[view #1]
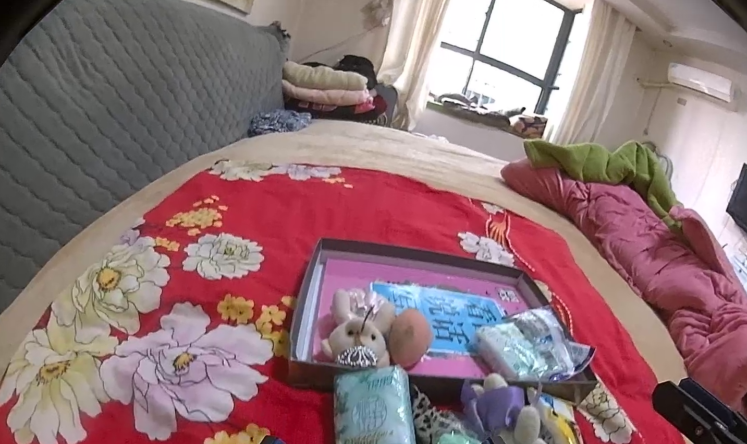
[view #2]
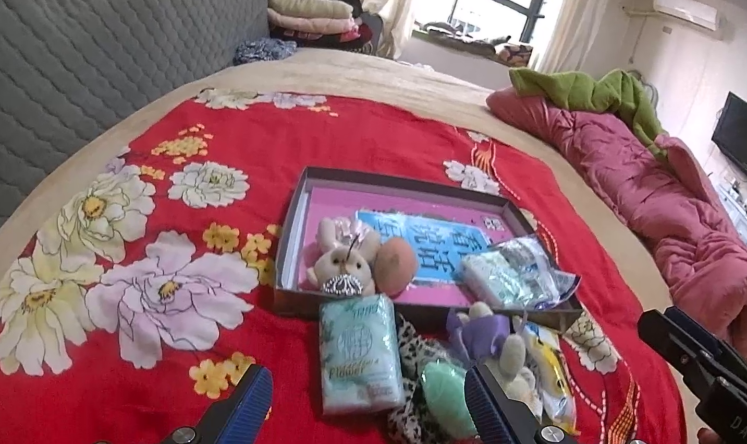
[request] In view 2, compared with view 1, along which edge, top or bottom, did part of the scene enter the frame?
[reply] bottom
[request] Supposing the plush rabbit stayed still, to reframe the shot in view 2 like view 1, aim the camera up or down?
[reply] up
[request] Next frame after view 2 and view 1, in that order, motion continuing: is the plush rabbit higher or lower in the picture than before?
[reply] lower
